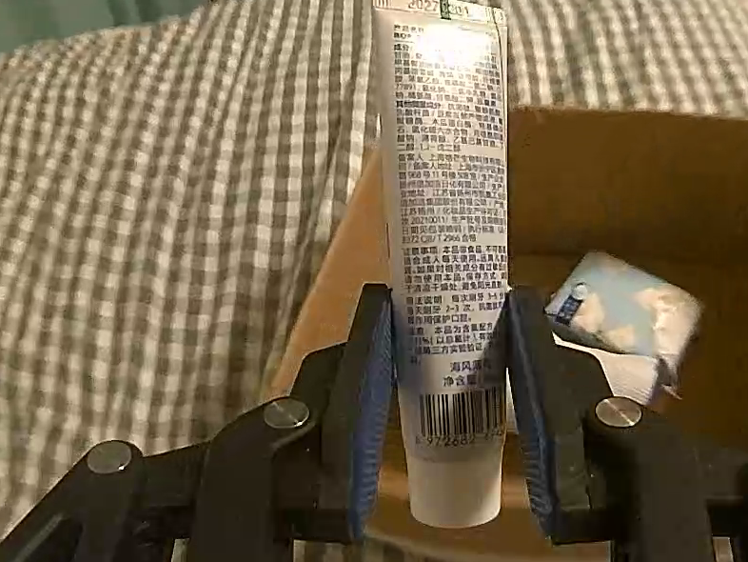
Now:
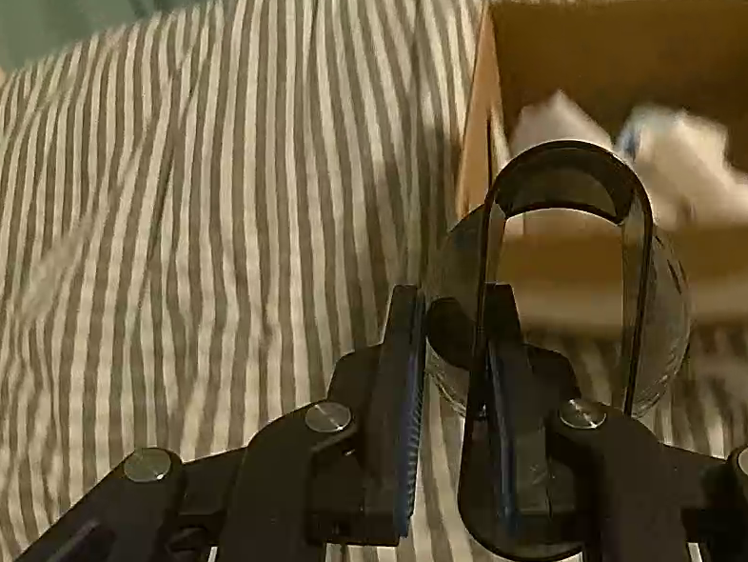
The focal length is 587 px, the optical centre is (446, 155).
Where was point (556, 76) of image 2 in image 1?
hidden
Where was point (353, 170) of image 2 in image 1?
[229, 275]
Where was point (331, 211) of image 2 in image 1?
[194, 324]
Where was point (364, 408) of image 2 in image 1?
on the gripper
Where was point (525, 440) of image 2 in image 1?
on the gripper
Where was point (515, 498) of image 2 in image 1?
on the gripper
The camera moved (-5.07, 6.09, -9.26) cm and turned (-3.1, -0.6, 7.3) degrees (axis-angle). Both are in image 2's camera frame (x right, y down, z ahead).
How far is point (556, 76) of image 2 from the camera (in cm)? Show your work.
In image 1: hidden, so can't triangulate
Estimated depth ≈ 40.8 cm
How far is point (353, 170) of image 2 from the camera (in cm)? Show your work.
In image 1: (229, 275)
Lens distortion: too large to triangulate
Estimated depth ≈ 43.6 cm
